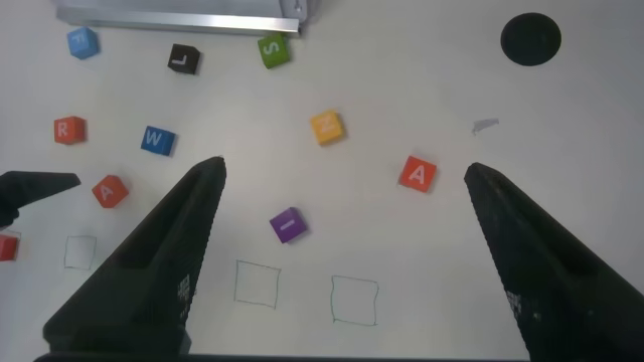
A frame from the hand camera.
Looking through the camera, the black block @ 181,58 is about 39cm away.
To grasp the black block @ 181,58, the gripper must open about 3cm.
